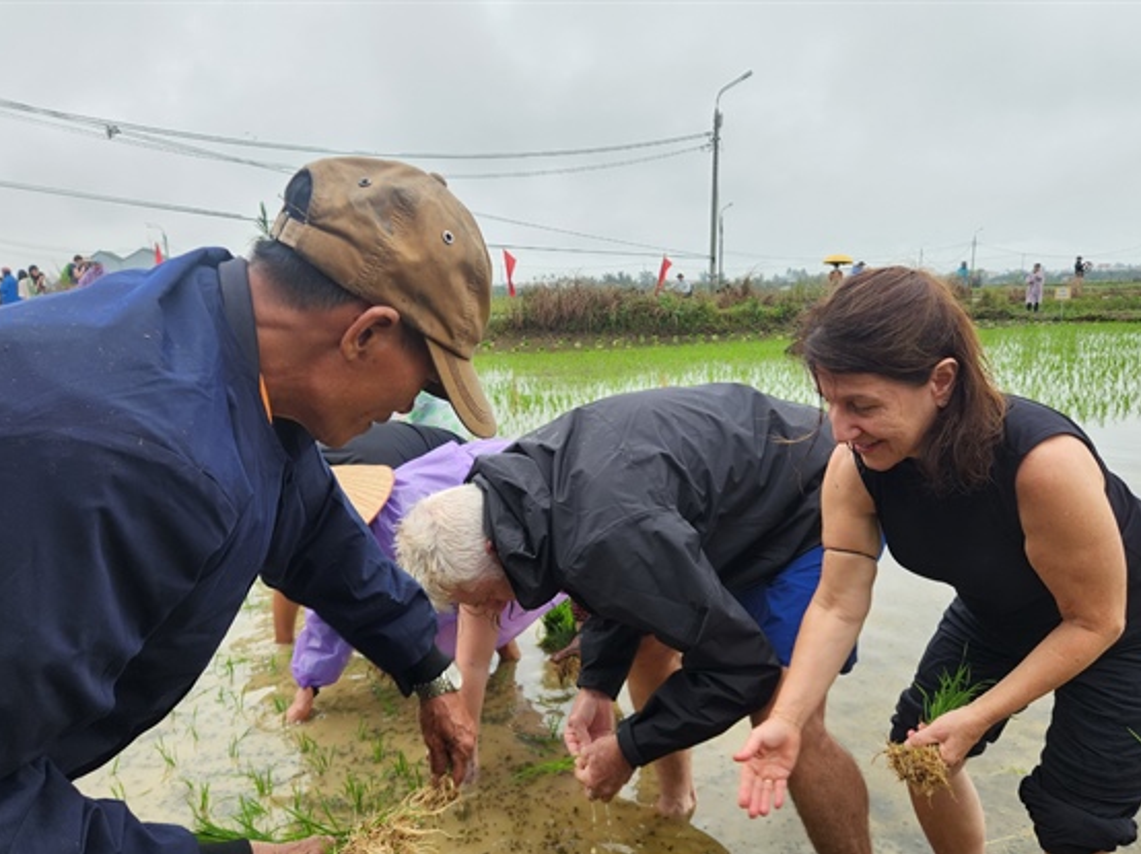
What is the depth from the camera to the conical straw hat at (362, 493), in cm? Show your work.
Opposite edges: (333, 474), (394, 474)
Physical span across the line of sight ≈ 25.0 cm
Span in the image = 394 − 333 = 61 px
Focal length ≈ 850 px
Depth = focal length × physical span / span in the image = 850 × 25.0 / 61 = 348.4 cm
